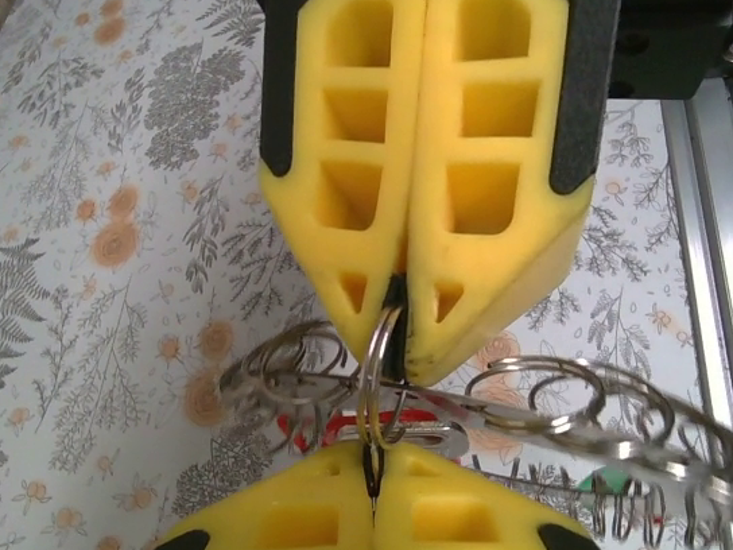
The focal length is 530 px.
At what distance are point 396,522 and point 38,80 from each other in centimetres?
67.1

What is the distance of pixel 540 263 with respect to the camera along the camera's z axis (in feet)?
0.253

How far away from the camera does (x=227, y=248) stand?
0.416 m

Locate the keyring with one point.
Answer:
(561, 405)

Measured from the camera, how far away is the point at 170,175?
0.463 metres

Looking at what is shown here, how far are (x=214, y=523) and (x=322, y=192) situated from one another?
49mm

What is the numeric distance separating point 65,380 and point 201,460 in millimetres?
140

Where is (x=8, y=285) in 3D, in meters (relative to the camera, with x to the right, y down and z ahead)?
(-0.316, 0.009, 0.457)

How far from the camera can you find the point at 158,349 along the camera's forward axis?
0.393 m

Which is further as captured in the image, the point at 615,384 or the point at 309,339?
the point at 309,339

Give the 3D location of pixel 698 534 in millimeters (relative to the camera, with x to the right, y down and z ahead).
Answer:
(171, 134, 269)

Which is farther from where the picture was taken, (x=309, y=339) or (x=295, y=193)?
(x=309, y=339)

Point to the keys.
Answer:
[294, 428]

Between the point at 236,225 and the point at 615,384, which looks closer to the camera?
the point at 615,384

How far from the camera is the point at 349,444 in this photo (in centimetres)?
8.8

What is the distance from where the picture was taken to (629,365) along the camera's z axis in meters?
0.310

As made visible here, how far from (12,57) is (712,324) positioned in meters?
0.738

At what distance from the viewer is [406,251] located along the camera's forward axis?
3.16 inches

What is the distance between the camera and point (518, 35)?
7.6cm
